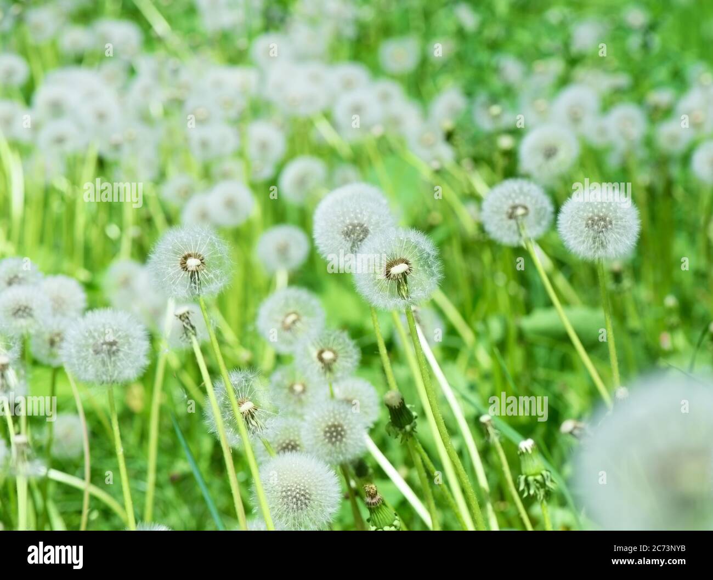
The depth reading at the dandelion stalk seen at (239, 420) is 60.2 centimeters.
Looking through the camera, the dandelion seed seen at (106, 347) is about 65.9 centimeters away.
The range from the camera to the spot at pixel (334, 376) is 68.5 centimeters.
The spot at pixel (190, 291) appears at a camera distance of 62.7 centimeters.
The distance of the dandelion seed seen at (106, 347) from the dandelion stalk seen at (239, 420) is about 10.0 centimeters.
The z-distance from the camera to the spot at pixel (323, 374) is 68.6 centimeters.
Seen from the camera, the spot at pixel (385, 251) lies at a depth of 61.7 centimeters.
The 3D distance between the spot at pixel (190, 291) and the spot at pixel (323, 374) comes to 9.9 centimeters.
